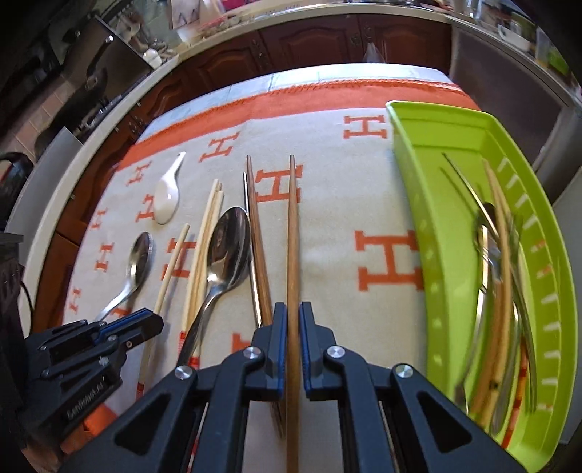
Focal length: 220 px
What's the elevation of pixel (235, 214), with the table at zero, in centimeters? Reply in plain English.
It's 2.2 cm up.
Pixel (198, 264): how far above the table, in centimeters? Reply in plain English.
It's 0.0 cm up.
